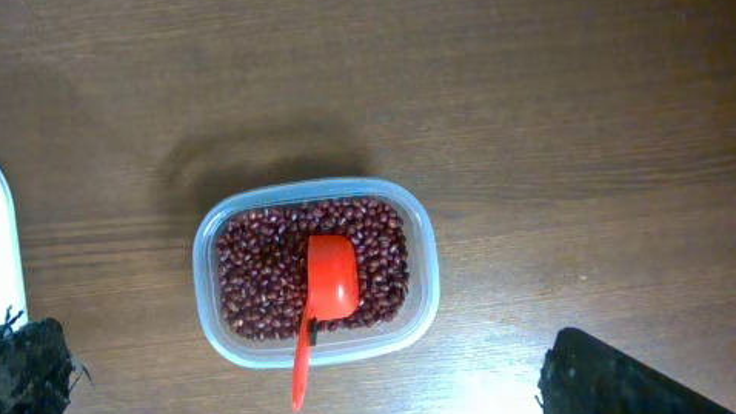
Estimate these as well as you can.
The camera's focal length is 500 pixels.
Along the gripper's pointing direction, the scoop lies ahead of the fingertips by 0.203 meters.
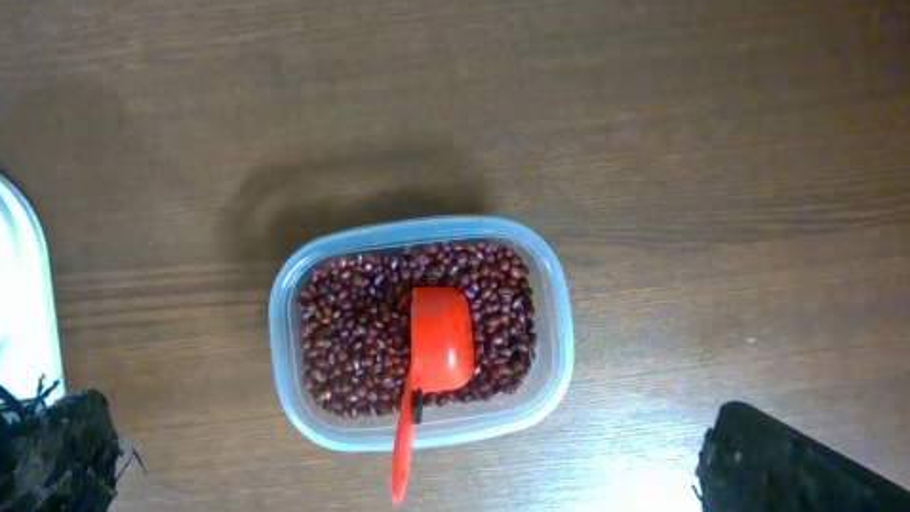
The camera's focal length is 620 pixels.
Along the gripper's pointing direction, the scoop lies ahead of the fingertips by 0.203 meters.
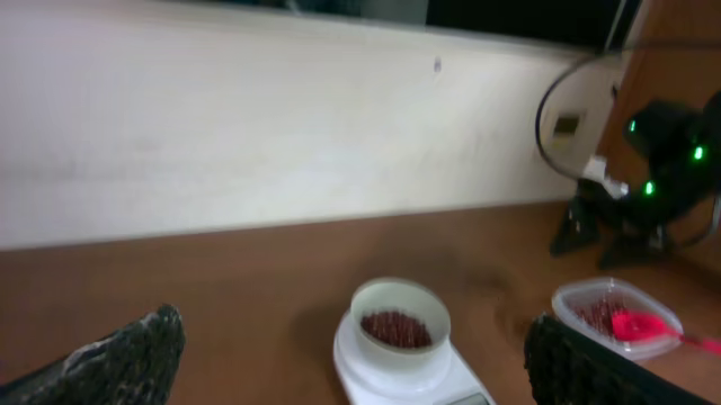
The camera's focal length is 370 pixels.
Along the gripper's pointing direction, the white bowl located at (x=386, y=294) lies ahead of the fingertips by 0.312 meters.
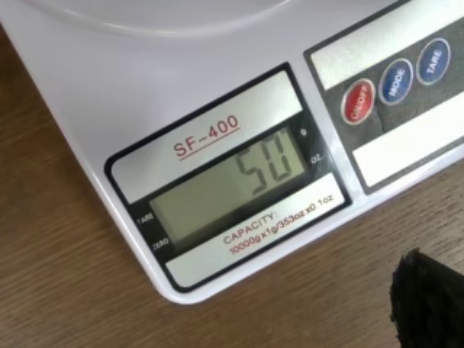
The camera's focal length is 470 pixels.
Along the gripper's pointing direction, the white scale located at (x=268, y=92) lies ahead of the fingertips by 0.068 meters.
